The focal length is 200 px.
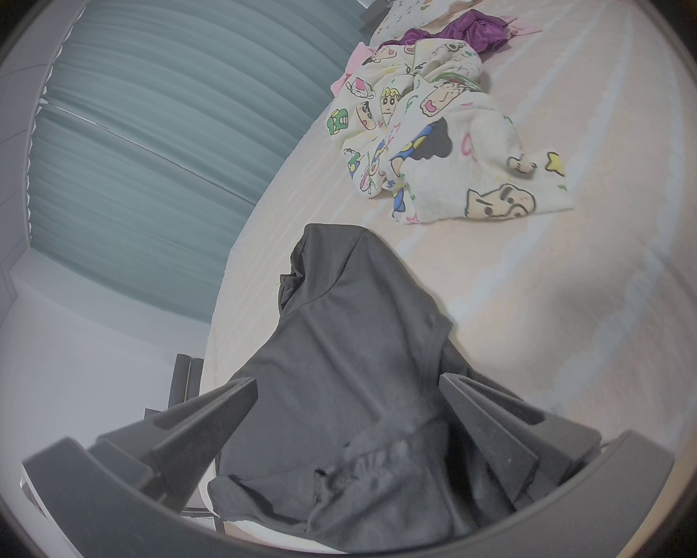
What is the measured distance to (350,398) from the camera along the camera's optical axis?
0.15 m

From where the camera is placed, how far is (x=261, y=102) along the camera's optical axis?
1052mm

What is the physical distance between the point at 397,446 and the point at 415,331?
7.5 centimetres

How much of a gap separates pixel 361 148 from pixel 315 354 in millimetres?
290

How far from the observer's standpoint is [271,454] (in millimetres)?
192

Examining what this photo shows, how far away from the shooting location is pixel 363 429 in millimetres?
132

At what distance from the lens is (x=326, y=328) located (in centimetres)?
21.0

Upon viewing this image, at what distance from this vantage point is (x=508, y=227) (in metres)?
0.12

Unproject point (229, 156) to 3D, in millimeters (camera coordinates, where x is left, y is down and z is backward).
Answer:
(871, -906, -1220)

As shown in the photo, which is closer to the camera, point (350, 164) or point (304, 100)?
point (350, 164)

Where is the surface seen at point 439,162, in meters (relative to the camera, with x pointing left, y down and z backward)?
(-0.066, -0.084, -0.127)

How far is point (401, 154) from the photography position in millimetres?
142

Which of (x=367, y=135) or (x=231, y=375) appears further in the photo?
(x=231, y=375)

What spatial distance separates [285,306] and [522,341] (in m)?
0.27

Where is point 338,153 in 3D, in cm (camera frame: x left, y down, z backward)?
(2.0, -27.5, -40.5)

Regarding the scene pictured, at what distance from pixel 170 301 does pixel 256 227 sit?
1944 millimetres

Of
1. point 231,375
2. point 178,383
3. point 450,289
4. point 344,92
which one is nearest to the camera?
point 450,289

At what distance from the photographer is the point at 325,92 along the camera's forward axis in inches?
44.44

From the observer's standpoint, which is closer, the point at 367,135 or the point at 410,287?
the point at 410,287

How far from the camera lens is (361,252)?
0.21 metres

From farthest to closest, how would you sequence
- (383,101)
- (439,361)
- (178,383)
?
(178,383) > (383,101) > (439,361)

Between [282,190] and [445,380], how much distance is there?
783 mm

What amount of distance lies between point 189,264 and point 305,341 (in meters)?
2.09
